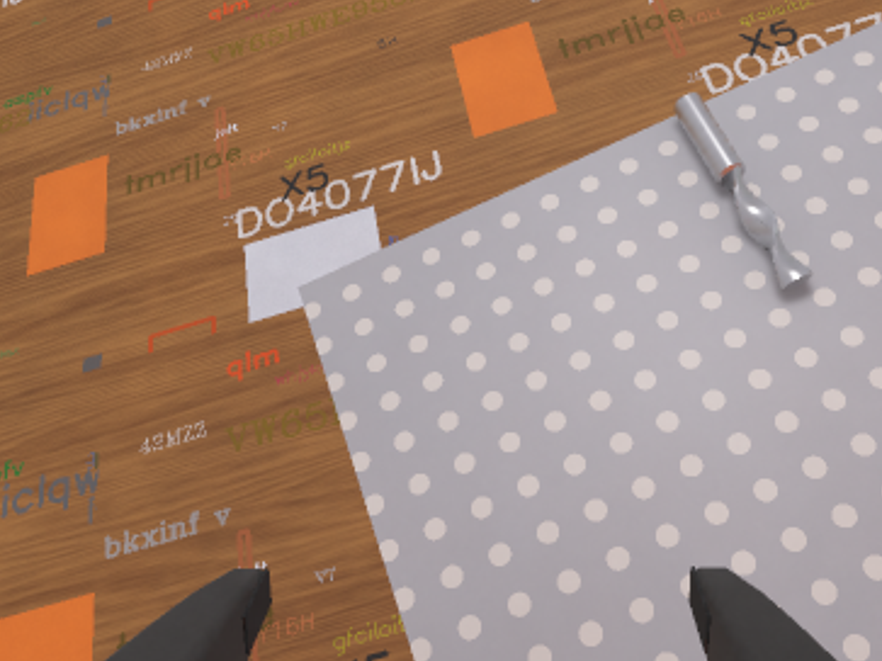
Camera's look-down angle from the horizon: 58°
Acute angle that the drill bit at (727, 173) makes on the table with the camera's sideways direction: 73°
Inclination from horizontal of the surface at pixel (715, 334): 0°
